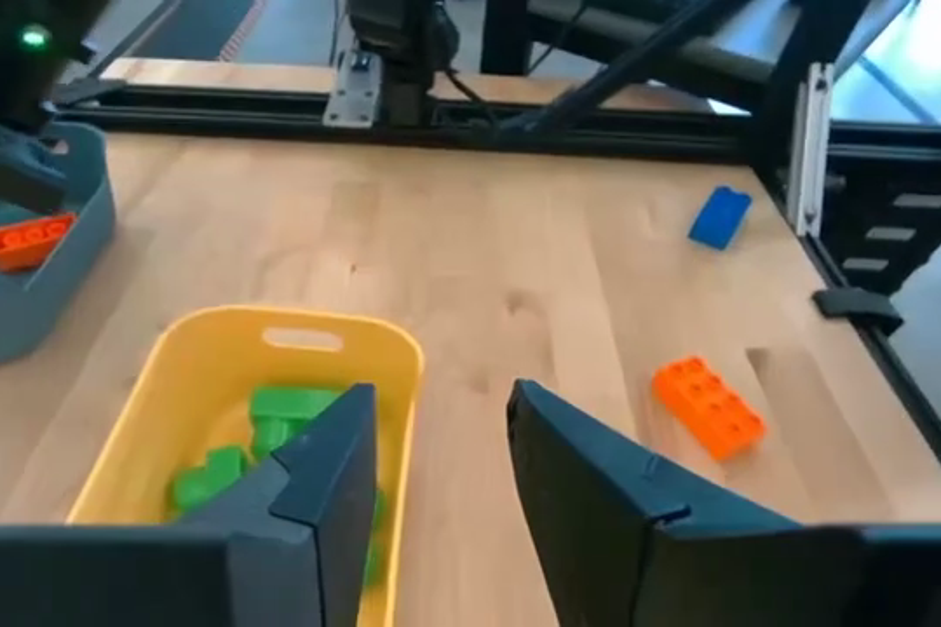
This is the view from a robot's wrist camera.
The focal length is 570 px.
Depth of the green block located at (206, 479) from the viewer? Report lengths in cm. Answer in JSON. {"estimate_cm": 30.2}
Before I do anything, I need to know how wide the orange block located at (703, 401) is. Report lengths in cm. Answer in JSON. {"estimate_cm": 3.7}
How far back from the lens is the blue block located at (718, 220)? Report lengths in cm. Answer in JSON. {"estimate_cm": 49.2}
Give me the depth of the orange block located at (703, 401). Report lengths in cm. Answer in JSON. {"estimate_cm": 35.9}
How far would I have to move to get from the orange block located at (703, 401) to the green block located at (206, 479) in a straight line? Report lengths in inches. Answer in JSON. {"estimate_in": 12.0}
